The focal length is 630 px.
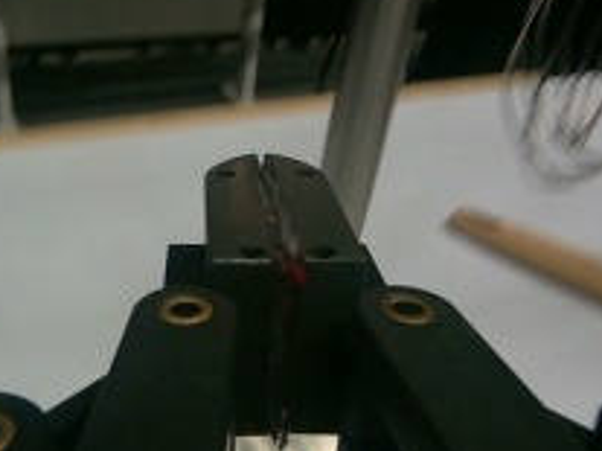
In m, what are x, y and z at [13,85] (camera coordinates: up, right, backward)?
(0.444, -0.914, -1.877)

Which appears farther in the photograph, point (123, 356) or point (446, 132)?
point (446, 132)

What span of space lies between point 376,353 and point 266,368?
0.069 ft

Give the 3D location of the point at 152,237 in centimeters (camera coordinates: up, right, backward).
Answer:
(-0.7, -8.6, -35.6)

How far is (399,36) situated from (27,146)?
0.314 m

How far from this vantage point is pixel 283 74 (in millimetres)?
2169

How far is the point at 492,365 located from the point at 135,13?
1.749m

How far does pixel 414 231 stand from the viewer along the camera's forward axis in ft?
1.333

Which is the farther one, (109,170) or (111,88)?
(111,88)

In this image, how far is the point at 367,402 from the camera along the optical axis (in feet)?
0.263

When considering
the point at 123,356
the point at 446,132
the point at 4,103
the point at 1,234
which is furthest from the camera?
the point at 4,103

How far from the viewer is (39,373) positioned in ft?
0.862

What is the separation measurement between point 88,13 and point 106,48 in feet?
0.371

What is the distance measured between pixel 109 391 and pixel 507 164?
47.9 cm

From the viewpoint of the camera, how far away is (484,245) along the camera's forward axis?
15.89 inches

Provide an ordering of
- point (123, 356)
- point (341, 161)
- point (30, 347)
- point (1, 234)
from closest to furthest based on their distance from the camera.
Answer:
point (123, 356) < point (341, 161) < point (30, 347) < point (1, 234)

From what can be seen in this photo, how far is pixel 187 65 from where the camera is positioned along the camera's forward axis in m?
2.115

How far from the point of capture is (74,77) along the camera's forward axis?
1.997 metres

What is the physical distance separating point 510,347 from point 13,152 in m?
0.325

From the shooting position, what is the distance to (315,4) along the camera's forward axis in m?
2.171

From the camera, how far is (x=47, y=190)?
377 millimetres

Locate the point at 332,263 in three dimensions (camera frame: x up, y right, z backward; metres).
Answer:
(-0.005, 0.004, -0.084)
